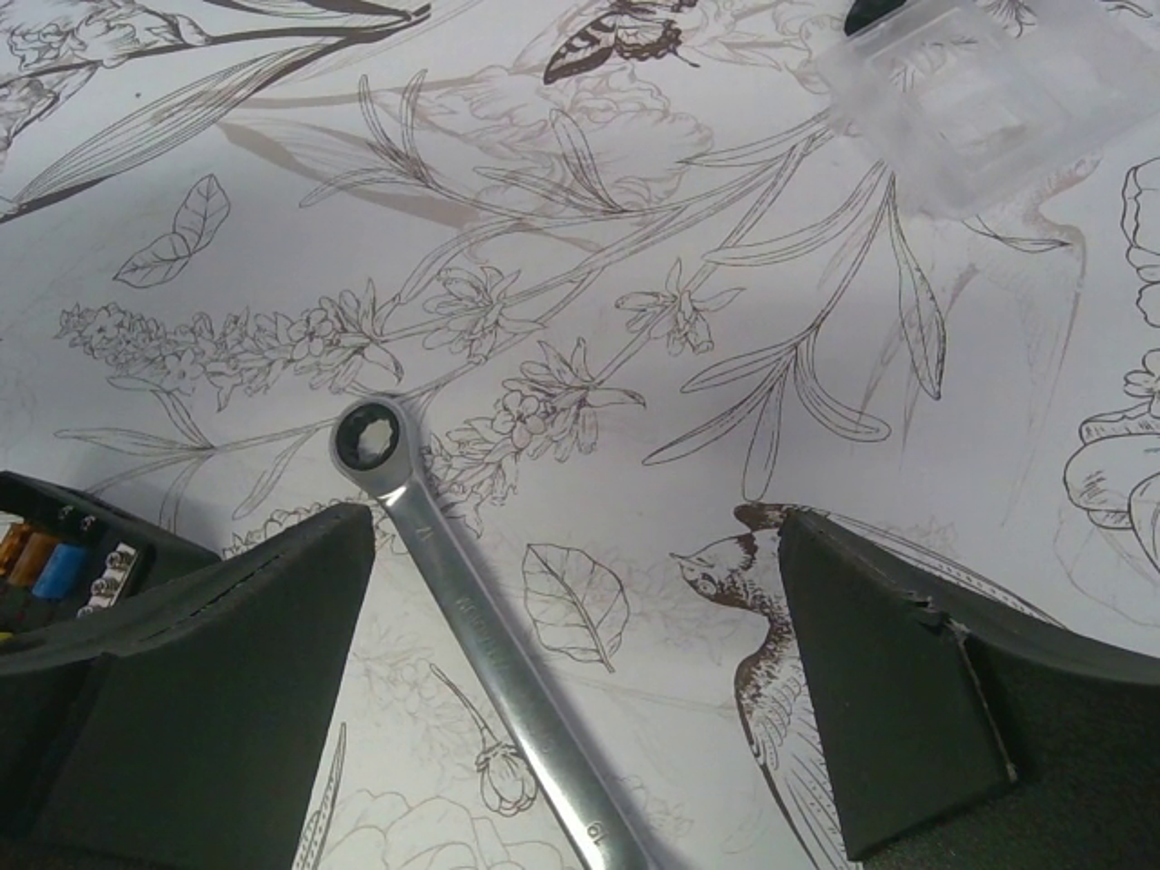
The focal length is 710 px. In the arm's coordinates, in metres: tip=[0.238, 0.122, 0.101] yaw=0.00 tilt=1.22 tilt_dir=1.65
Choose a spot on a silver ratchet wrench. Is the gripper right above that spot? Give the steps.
Silver ratchet wrench: at (376, 434)
Where the gripper would land: (632, 586)
Gap right in the image ≈ -0.097 m
Gap up in the image ≈ 0.060 m
Image right, in the arm's axes = (cos(yaw), sin(yaw)) = (cos(0.00), sin(0.00)) = (1.000, 0.000)
Image up, in the arm's axes = (-sin(yaw), cos(yaw)) = (0.000, 1.000)
Move = gap right * image right + gap up * image up = -0.097 * (1.000, 0.000) + 0.060 * (0.000, 1.000) = (-0.097, 0.060) m
New position = tip + move = (0.238, 0.122) + (-0.097, 0.060) = (0.141, 0.182) m
Distance to move = sqrt((-0.097)^2 + 0.060^2) = 0.114 m
Lined up (within 0.02 m)? 0.114 >= 0.02, so no
